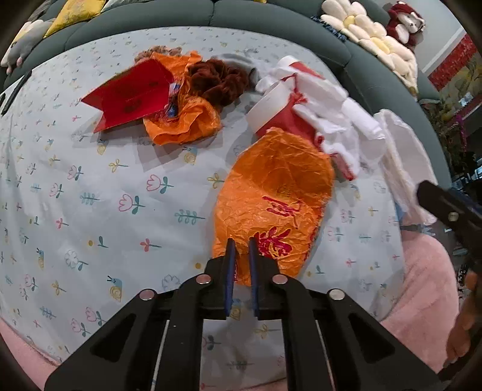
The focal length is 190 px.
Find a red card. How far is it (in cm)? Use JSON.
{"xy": [138, 93], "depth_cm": 15.0}
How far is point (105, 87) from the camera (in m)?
0.118
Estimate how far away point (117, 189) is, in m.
0.138
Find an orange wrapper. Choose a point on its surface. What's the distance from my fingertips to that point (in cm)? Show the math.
Where the fingertips would meet: at (241, 243), depth ≈ 13.1 cm
Orange wrapper: at (275, 193), depth ≈ 14.7 cm
Ahead = object depth − fingertip depth = 14.7 − 13.1 = 1.6 cm
Right of the fingertips ≈ 2.7 cm
Down from the fingertips ≈ -3.6 cm
Distance = √(ahead² + right² + down²) = √(1.6² + 2.7² + (-3.6)²) = 4.8 cm
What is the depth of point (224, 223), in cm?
13.1
